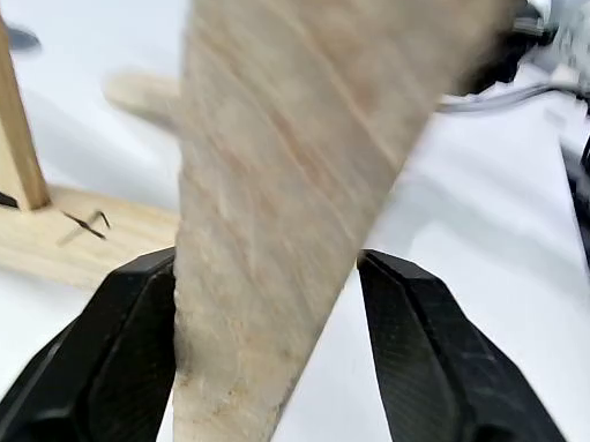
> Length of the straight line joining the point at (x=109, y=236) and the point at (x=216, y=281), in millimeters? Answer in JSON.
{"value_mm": 125}
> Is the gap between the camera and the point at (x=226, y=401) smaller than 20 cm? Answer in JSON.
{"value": true}
